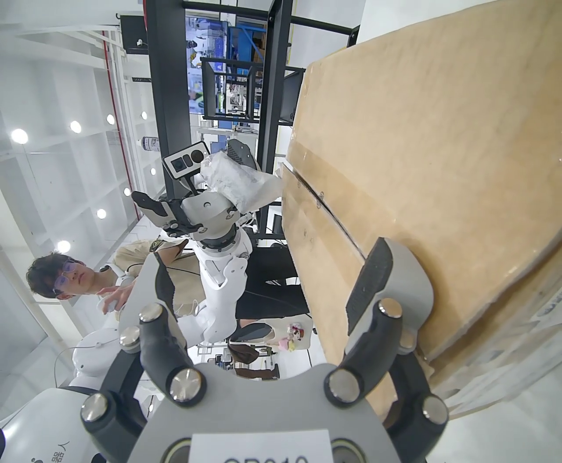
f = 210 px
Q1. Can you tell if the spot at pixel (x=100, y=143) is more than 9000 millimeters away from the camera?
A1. no

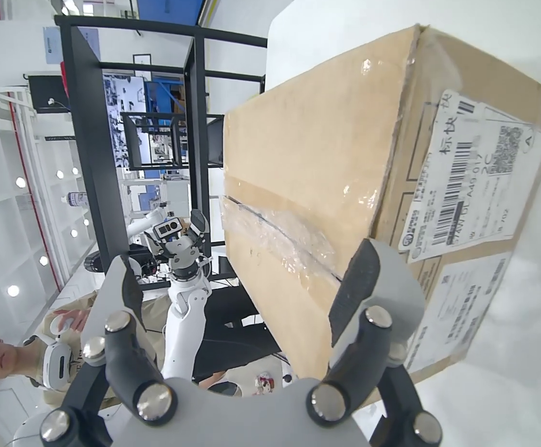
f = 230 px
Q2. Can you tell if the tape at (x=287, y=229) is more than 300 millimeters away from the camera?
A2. no

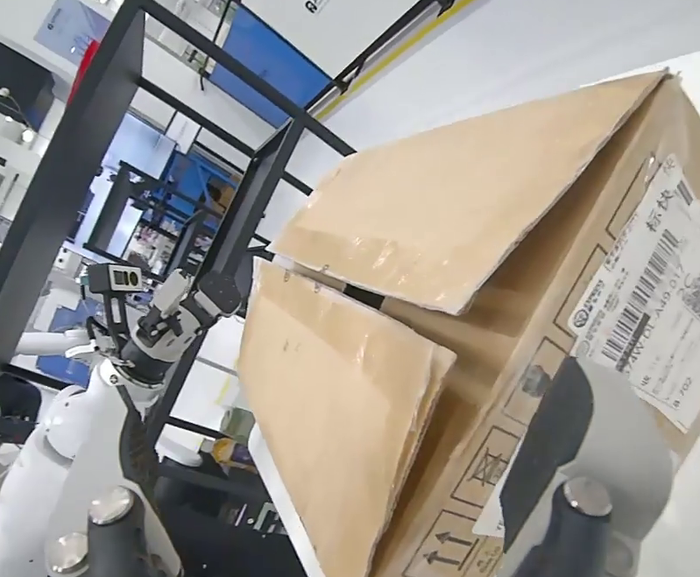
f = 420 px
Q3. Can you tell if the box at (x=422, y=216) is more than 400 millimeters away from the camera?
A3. no

